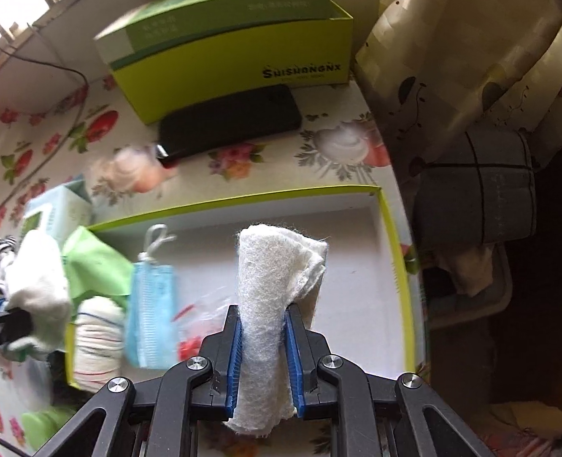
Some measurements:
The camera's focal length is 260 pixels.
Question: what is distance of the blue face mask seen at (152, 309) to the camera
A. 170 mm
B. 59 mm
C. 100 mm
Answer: A.

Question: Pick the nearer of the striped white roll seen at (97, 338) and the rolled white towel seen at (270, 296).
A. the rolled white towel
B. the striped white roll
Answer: A.

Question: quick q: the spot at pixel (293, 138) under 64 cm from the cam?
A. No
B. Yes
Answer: B.

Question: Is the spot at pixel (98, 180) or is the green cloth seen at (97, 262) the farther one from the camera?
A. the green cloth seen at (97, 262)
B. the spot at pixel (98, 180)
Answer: B.

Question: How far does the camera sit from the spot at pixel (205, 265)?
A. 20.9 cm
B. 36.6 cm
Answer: A.

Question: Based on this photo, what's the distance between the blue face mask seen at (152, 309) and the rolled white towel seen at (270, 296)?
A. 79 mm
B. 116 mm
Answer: B.

